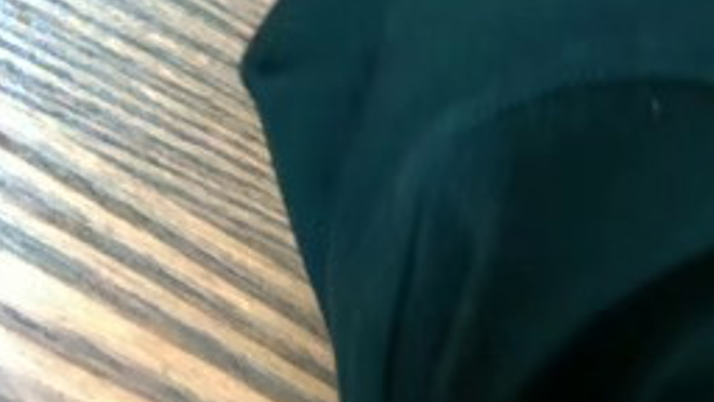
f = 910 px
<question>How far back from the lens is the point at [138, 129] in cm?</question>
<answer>12.0</answer>
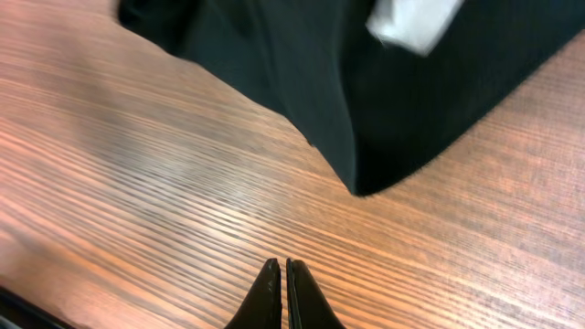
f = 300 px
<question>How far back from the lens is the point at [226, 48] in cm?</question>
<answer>17.2</answer>
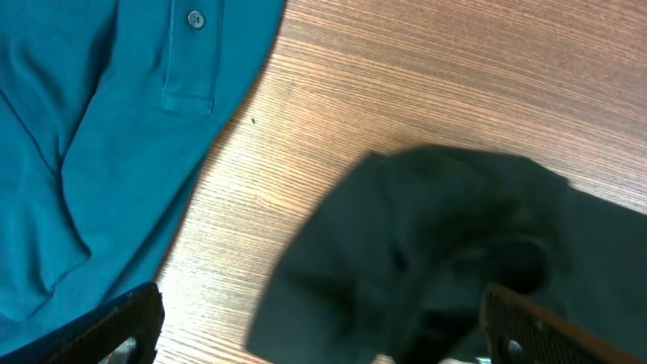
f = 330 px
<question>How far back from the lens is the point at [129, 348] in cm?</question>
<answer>8.2</answer>
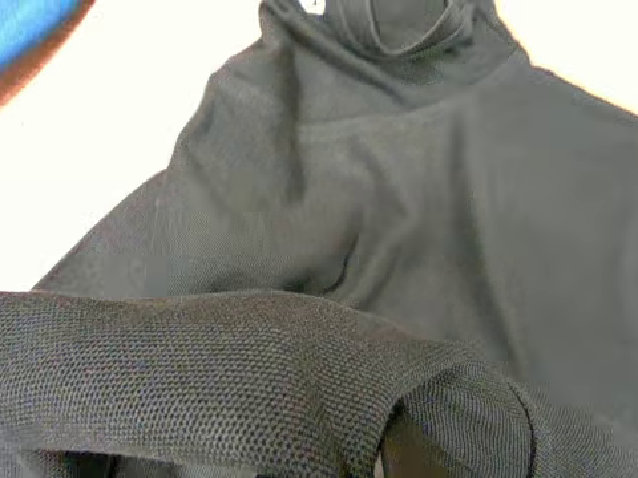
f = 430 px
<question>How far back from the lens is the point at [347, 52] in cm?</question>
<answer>24.8</answer>
